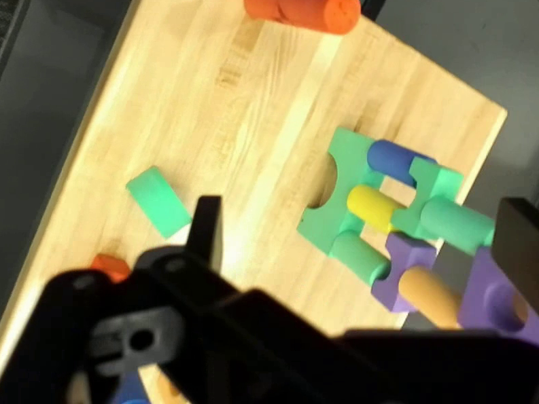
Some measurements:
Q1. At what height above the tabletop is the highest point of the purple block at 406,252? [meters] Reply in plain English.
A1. Measured up from the tabletop, the highest point of the purple block at 406,252 is at 0.195 metres.

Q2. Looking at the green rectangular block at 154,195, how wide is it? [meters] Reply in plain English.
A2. Side to side, the width of the green rectangular block at 154,195 is about 0.037 metres.

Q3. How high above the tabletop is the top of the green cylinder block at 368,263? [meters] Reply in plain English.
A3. Measured up from the tabletop, the highest point of the green cylinder block at 368,263 is at 0.155 metres.

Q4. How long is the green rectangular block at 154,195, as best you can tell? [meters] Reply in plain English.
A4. Measured along its longest side, the green rectangular block at 154,195 is about 0.072 metres.

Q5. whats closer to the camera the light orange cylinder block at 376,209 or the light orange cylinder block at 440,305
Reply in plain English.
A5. Looking at the light orange cylinder block at 376,209 and the light orange cylinder block at 440,305, the camera sits closer to the light orange cylinder block at 440,305.

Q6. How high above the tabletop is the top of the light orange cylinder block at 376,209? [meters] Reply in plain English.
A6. Measured up from the tabletop, the highest point of the light orange cylinder block at 376,209 is at 0.145 metres.

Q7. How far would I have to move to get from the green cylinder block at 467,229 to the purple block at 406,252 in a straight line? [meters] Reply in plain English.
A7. Measured in 3D, the distance from the green cylinder block at 467,229 to the purple block at 406,252 is 0.081 metres.

